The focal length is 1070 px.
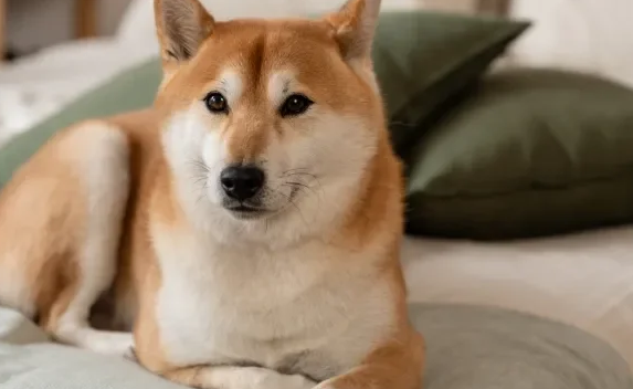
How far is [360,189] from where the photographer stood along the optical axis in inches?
39.3

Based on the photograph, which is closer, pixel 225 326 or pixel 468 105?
pixel 225 326

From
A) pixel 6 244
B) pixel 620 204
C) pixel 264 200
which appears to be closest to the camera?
pixel 264 200

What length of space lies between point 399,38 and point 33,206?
578mm

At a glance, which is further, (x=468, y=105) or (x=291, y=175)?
(x=468, y=105)

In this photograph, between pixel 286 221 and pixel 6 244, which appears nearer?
pixel 286 221

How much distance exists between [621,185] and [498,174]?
171 millimetres

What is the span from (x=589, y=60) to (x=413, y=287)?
3.11ft

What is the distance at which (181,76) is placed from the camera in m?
1.01

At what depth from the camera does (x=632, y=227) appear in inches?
56.6

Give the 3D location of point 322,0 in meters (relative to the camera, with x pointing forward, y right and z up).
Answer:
(2.19, 0.01, 0.40)

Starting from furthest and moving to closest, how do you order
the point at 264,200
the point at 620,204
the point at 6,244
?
the point at 620,204
the point at 6,244
the point at 264,200

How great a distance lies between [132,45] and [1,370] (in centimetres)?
148

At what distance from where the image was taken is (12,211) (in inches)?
46.8

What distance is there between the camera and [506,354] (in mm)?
1047

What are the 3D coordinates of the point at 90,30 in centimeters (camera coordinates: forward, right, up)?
(312, -66, 48)

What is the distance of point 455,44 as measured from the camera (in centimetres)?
151

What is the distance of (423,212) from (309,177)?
16.9 inches

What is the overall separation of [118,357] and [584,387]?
459mm

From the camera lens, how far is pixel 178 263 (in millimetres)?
1012

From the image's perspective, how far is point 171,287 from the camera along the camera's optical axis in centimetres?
102

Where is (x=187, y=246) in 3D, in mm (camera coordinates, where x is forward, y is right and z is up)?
(1005, -121, -49)

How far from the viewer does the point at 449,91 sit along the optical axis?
1514 millimetres
